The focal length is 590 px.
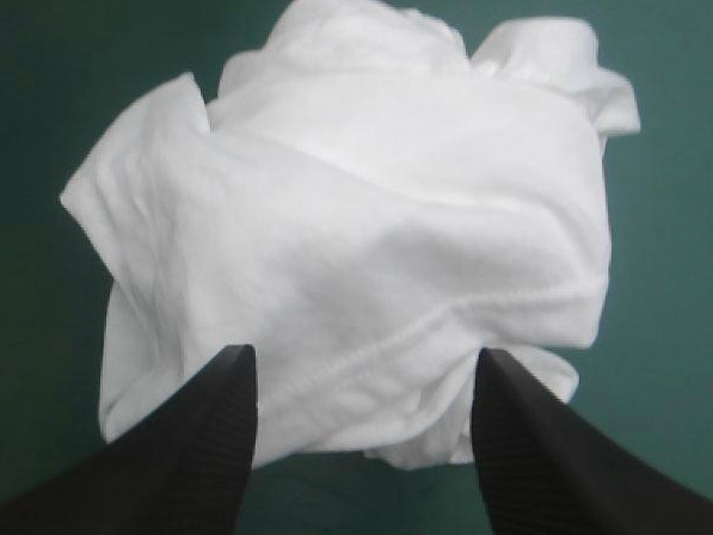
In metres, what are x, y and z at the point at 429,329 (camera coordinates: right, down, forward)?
(0.022, 0.018, 0.178)

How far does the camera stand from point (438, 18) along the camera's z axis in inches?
10.42

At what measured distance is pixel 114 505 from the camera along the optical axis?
68mm

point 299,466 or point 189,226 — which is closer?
point 189,226

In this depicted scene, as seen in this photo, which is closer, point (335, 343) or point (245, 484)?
point (245, 484)

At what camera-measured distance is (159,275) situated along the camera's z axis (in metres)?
0.177

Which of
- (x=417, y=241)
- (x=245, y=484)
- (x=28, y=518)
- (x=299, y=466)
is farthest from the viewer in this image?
(x=299, y=466)

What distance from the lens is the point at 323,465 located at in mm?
249

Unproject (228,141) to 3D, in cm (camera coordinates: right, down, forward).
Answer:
(-3.9, -3.8, 17.7)

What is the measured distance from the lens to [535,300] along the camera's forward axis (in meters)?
0.178

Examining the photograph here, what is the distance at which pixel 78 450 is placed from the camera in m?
0.254

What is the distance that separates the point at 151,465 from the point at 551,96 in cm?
16.0

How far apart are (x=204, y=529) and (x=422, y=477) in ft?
0.556

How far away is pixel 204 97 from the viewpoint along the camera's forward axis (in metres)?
0.267

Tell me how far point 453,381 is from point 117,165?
0.415 ft

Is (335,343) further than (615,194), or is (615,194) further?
(615,194)

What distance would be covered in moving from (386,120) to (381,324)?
0.062 meters

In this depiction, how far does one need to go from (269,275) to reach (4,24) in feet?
0.707

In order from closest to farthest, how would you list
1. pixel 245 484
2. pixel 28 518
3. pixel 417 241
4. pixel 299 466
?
pixel 28 518 → pixel 245 484 → pixel 417 241 → pixel 299 466

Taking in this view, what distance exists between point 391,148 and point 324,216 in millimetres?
31

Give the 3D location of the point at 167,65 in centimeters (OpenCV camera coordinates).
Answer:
(-8.7, -9.4, 26.9)

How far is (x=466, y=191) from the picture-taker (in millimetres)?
172

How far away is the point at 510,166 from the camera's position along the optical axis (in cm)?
17.3
